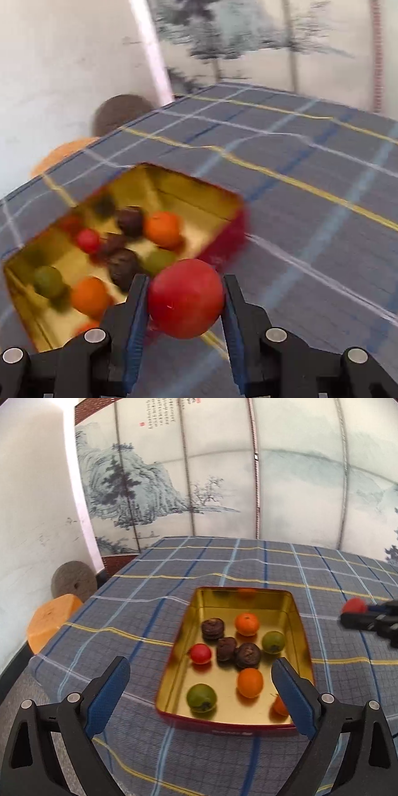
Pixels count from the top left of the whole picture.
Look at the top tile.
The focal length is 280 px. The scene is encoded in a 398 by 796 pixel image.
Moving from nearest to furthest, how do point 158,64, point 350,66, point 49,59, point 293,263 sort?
point 293,263, point 350,66, point 49,59, point 158,64

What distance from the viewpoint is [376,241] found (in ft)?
0.821

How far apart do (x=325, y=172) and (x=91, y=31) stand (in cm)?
173.2

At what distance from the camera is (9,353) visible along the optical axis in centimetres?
5.8

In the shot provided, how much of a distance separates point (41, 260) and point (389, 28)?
98.5 cm

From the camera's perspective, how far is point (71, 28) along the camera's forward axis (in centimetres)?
136.1

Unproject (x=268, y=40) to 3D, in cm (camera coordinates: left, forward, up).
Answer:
(-32.9, 110.8, 73.1)

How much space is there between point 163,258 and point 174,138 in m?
0.329

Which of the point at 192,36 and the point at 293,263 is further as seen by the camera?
the point at 192,36

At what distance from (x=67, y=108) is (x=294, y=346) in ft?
6.056

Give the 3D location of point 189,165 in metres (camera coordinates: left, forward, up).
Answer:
(0.015, 0.434, 0.053)

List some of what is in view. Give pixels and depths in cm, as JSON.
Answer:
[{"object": "red fruit", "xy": [186, 298], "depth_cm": 9.7}, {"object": "gold tin", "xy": [204, 187], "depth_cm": 30.6}]

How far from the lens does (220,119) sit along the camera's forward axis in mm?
564

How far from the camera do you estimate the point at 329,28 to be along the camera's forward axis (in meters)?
0.783

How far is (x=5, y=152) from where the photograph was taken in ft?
4.623

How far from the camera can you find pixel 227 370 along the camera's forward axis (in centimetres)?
18.6

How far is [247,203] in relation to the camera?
0.340 meters

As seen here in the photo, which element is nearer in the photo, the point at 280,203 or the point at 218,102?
the point at 280,203
